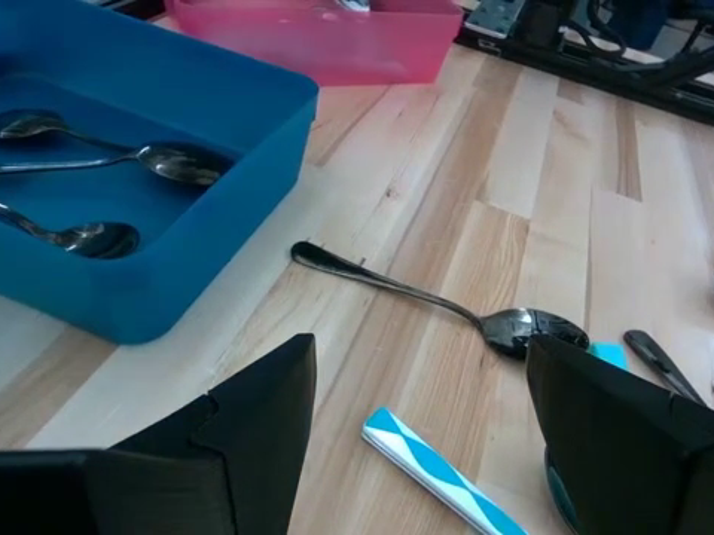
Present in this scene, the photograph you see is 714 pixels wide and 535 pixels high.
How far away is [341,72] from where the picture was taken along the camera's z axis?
432 millimetres

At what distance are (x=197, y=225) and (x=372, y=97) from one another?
278 millimetres

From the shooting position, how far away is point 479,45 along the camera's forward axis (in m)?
0.56

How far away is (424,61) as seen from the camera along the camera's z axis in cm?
45.1

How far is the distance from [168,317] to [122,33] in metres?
0.21

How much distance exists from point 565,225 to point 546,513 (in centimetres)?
21.5

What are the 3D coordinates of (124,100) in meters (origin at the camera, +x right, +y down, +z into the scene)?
(-0.169, -0.121, 0.356)

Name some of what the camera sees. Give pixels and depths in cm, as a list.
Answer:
- black spoon (441, 303): 27.4 cm
- blue tray (255, 164): 24.4 cm
- teal-striped spoon handle (441, 476): 19.7 cm

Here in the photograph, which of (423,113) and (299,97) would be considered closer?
(299,97)

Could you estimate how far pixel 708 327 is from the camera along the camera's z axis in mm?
296

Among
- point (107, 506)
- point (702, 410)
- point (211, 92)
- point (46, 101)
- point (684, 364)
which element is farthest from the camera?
point (46, 101)

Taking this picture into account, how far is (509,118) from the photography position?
455 mm

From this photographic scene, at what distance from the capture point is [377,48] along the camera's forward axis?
421mm

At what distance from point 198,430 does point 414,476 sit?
0.16 metres

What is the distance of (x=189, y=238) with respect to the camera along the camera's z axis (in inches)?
8.32

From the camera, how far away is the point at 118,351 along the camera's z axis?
8.97 inches

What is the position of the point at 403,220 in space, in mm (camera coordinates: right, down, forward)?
(32, -32, 325)

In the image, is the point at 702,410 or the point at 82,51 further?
the point at 82,51
